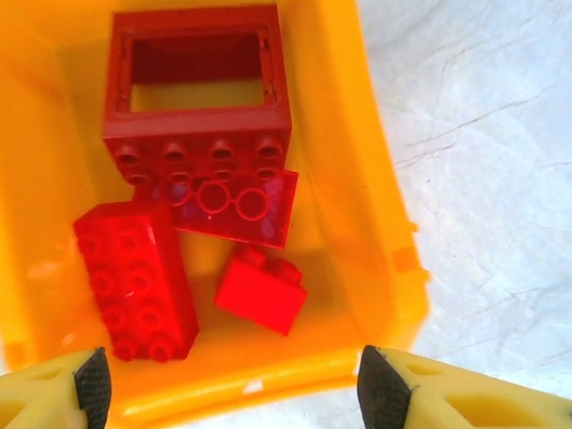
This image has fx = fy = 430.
1. fingertips—the orange bin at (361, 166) distance (centimetres)? Round it.
The separation between the fingertips and the orange bin measures 7 cm.
2. fingertips—the long red brick distance (centimetres)? Round it.
The separation between the fingertips and the long red brick measures 7 cm.
